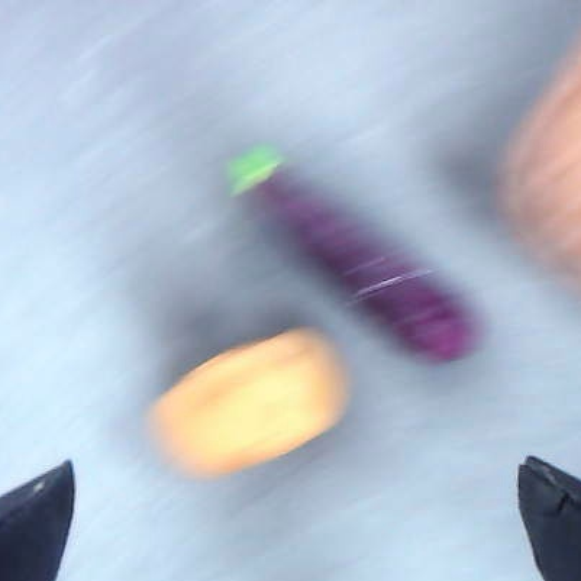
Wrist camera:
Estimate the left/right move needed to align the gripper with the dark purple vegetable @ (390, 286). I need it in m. For the dark purple vegetable @ (390, 286): 0.045 m right.
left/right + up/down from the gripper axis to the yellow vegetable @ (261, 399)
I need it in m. In the gripper frame, pointing the fingers straight at the yellow vegetable @ (261, 399) calls for a shift of 0.018 m left and 0.057 m down.
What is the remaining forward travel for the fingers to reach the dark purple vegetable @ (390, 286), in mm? I'd say 198 mm.
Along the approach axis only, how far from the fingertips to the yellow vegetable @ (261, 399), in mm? Approx. 162 mm.
